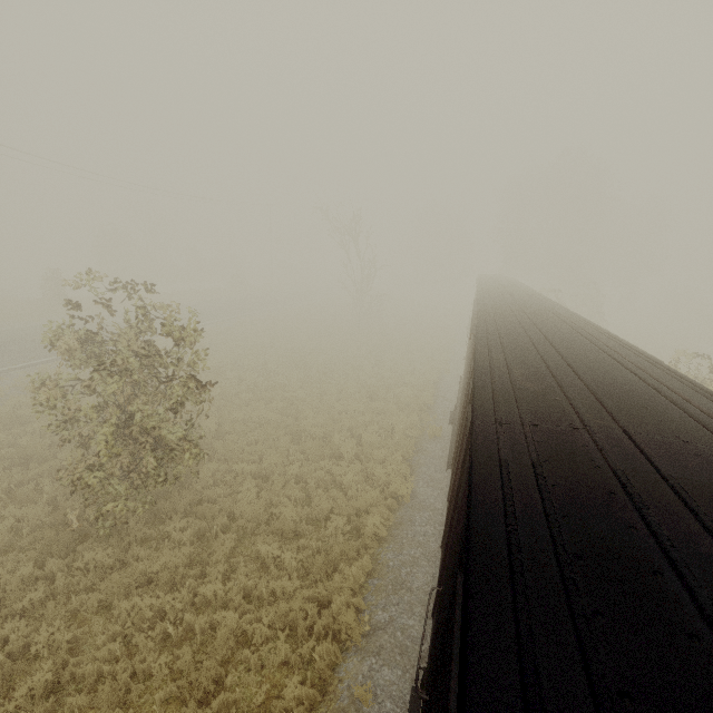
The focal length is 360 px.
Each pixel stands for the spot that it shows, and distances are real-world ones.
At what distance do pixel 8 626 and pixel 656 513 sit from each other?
953cm

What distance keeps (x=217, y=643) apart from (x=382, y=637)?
9.31 ft

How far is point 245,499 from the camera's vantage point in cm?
949

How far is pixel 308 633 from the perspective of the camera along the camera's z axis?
6.81 m

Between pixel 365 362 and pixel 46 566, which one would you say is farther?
pixel 365 362

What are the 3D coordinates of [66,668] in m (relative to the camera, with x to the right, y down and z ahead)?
(-4.66, 5.02, 5.73)

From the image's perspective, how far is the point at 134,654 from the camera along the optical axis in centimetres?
621

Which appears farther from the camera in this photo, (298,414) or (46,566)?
(298,414)

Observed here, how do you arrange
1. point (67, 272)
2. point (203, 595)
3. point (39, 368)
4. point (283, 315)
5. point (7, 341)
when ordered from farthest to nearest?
point (67, 272), point (283, 315), point (7, 341), point (39, 368), point (203, 595)

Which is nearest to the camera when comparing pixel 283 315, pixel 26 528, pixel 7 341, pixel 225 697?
pixel 225 697

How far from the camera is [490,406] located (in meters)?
4.03

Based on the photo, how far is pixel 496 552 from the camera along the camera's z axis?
2.03 meters

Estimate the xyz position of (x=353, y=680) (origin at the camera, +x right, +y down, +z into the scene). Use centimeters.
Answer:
(-4, 520, 573)

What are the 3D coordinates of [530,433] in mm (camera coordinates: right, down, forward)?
(1599, 710, 3270)

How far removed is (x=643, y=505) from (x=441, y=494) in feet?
28.1

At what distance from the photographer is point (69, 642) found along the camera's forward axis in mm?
6234

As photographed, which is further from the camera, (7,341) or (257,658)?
(7,341)

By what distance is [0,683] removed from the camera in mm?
5547

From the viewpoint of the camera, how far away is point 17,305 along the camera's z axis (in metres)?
27.4

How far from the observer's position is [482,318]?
9.95 metres
